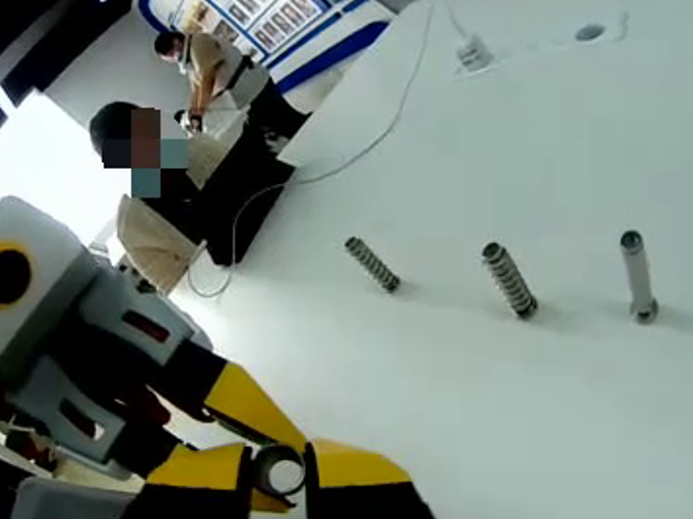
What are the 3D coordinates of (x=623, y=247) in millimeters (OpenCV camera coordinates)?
(124, -4, 153)

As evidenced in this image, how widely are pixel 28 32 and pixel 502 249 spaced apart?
4328 millimetres

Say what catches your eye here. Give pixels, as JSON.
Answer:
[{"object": "bare pin", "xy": [639, 275]}]

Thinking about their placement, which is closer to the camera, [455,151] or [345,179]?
[455,151]

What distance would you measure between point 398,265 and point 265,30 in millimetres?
3551

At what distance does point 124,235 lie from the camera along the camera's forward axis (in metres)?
0.945

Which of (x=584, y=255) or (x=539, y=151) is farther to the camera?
(x=539, y=151)

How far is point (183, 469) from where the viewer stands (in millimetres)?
78

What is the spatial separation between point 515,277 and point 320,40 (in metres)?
3.307

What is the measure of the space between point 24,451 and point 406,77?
4.089m

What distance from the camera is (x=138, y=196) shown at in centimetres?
93.0

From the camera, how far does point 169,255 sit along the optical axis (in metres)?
0.951

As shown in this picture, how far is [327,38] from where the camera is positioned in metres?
2.922

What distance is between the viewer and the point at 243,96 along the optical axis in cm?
227.4

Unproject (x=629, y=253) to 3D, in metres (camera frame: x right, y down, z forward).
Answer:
(0.127, -0.002, 0.152)

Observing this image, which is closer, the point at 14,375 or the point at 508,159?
the point at 14,375

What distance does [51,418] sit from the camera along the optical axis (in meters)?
0.127

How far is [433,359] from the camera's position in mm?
266
